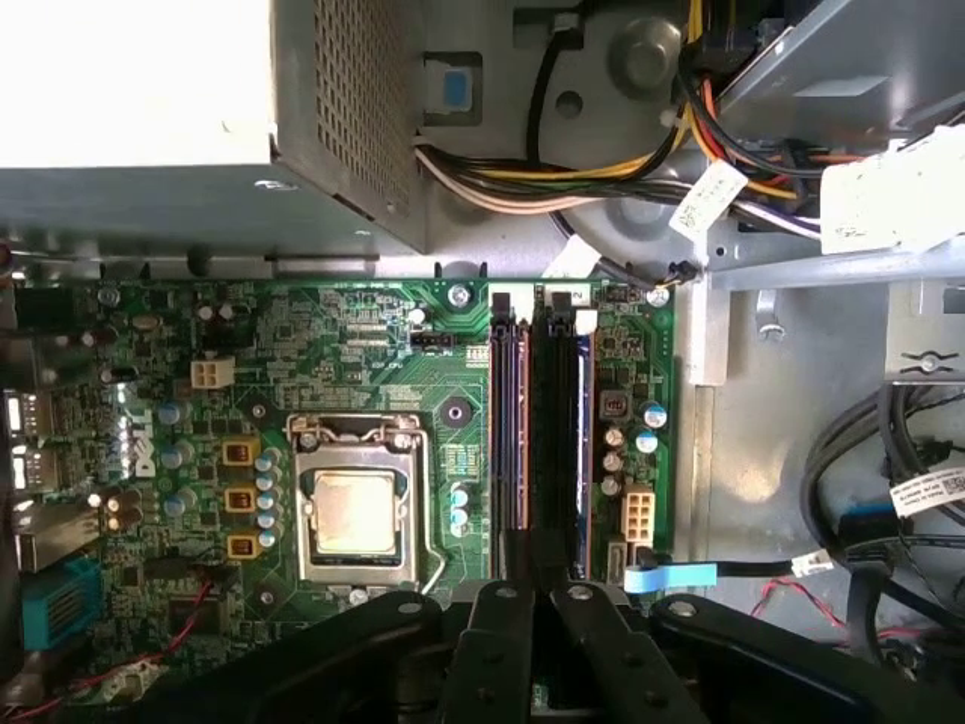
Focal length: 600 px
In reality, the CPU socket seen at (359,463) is 5 centimeters wide.
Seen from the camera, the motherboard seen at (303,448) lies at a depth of 23 centimeters.
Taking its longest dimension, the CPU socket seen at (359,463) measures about 7 centimeters.
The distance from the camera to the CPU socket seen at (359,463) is 22 centimeters.
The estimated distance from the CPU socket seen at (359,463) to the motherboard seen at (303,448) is 2 centimeters.
